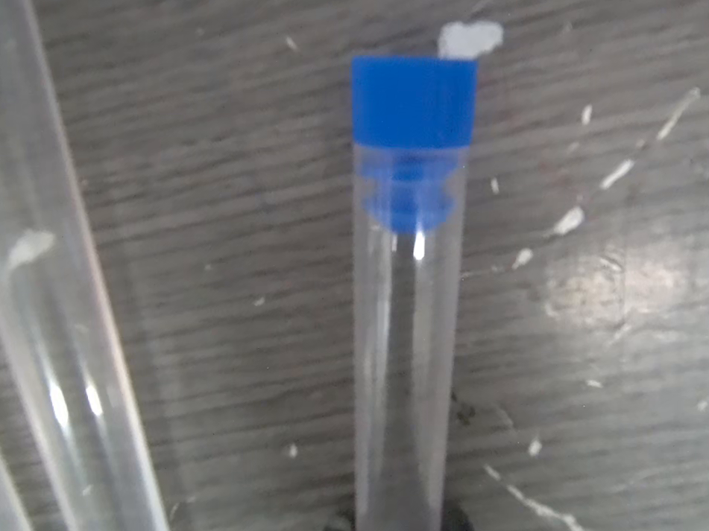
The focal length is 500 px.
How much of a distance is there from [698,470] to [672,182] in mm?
50

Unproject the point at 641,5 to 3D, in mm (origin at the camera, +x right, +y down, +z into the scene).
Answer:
(39, -33, 65)

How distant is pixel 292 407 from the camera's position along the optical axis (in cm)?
8.9

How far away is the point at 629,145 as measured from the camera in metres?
0.07

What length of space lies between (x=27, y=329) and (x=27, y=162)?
0.03 m

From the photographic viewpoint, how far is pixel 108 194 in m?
0.08

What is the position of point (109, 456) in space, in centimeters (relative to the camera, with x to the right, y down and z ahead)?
(-4.5, 3.3, 9.5)

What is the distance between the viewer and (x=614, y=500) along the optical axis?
90mm

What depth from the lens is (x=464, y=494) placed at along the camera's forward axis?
9.2cm

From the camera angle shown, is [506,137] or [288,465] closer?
[506,137]

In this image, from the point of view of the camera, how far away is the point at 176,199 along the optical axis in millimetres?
79

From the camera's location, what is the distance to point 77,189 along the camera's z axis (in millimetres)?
80

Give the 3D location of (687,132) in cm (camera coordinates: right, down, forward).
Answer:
(4.8, -1.8, 6.9)

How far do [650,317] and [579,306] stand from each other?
12mm

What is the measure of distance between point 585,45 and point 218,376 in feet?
0.25

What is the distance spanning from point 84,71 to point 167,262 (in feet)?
0.09

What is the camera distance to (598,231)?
0.07 meters

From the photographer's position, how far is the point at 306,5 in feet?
0.23

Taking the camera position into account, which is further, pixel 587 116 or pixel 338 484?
pixel 338 484

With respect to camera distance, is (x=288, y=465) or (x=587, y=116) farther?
(x=288, y=465)
